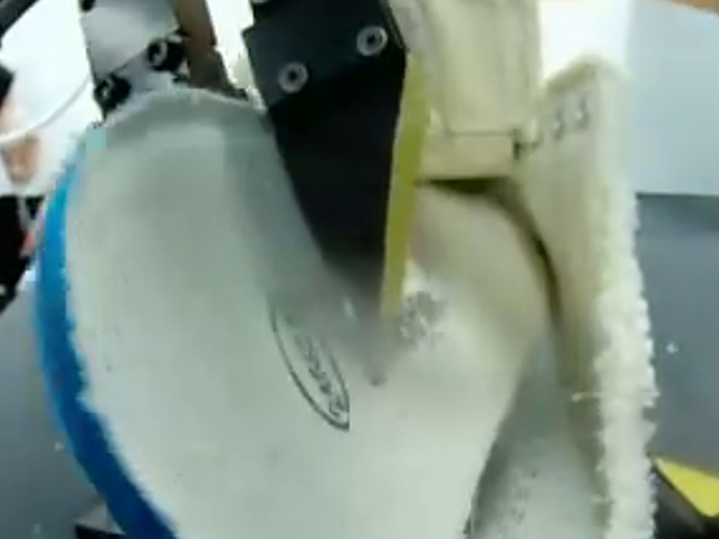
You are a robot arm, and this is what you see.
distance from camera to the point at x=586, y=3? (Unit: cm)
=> Approx. 34.8 cm
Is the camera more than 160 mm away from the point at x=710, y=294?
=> Yes
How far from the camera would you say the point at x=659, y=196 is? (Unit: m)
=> Approx. 0.344 m
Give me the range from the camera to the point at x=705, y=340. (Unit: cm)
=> Approx. 17.8 cm
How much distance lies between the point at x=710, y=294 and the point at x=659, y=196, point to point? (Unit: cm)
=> Approx. 15.7 cm
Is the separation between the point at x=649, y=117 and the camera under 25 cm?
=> No
